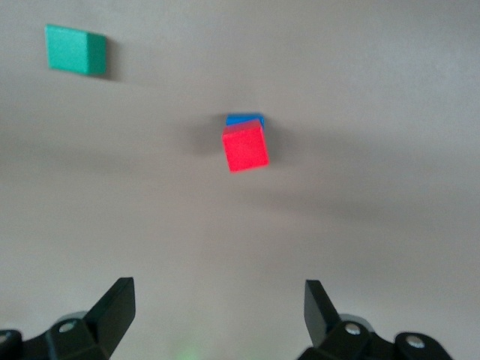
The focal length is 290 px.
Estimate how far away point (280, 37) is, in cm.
38.8
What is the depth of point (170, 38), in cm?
38.8
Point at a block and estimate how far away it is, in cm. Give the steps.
Location: (76, 50)
Opposite edges: (71, 71), (78, 30)
Apparent span = √((78 - 71)² + (71 - 30)²) = 42 px
Actual span ≈ 4.9 cm
Distance = focal length · actual span / apparent span = 290 · 4.9 / 42 = 33.8 cm
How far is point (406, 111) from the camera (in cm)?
42.6
